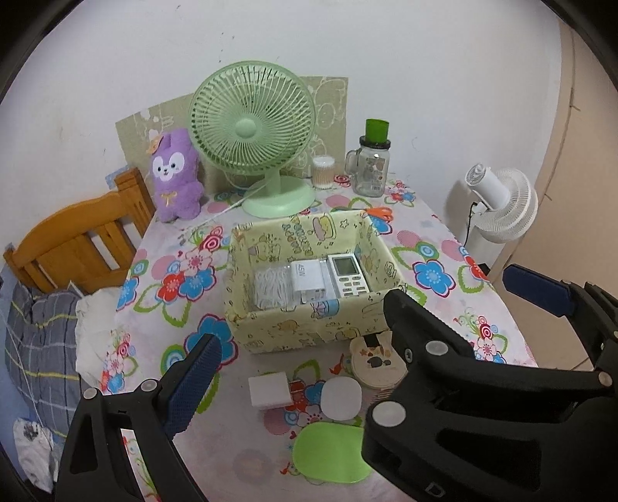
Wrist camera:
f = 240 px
distance camera the white block at (269, 390)
24 cm
Is pixel (372, 299) located more distant from the camera compared to pixel (126, 252)? True or false?
false
When you look at this photo, can you tell me which of the two, pixel (300, 316) or pixel (229, 175), is positioned farther away from the camera that took it?
pixel (229, 175)
Estimate how far from the lens pixel (311, 81) is.
43 cm
Find the distance between pixel (212, 397) and the camera.
25 cm
What's the z-distance of pixel (135, 301) from the camera?
35 cm
